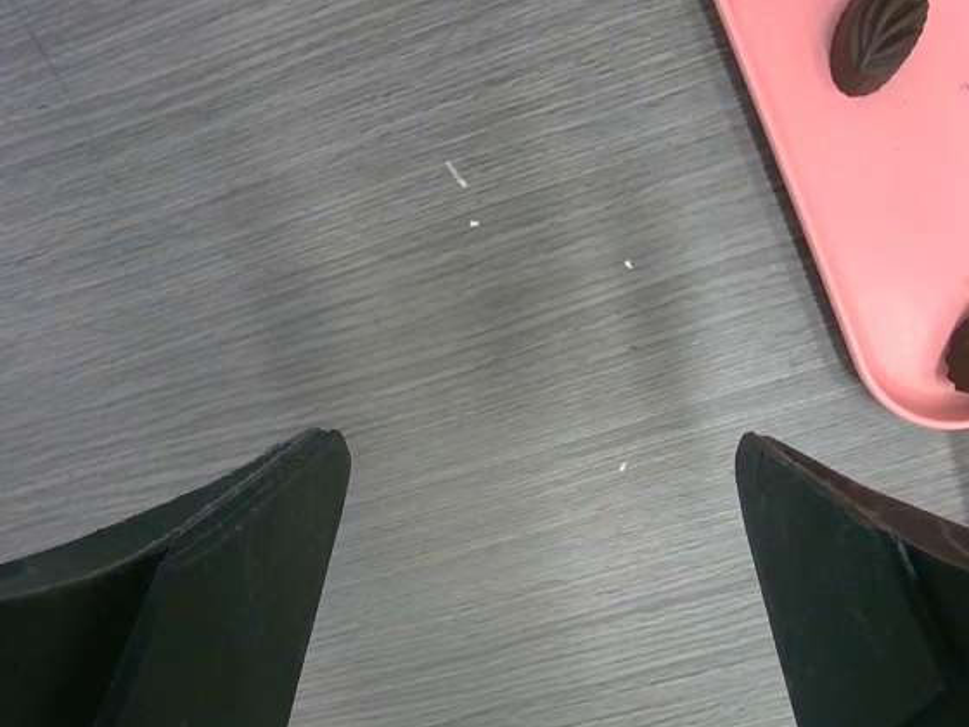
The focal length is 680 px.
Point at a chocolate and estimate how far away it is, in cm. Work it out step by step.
Pixel: (881, 32)
Edges: (843, 10), (909, 51)
Size in the image = √((909 − 843)² + (51 − 10)²) = 78 px
Real size ≈ 2.4 cm
Depth = focal length × real size / size in the image = 680 × 2.4 / 78 = 20.9 cm
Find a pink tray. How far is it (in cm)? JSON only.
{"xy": [935, 186], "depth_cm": 22.3}
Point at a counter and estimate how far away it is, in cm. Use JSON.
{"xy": [435, 289], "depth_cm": 24.1}
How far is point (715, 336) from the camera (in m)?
0.238
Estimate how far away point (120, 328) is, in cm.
25.0
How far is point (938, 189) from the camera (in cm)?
22.3
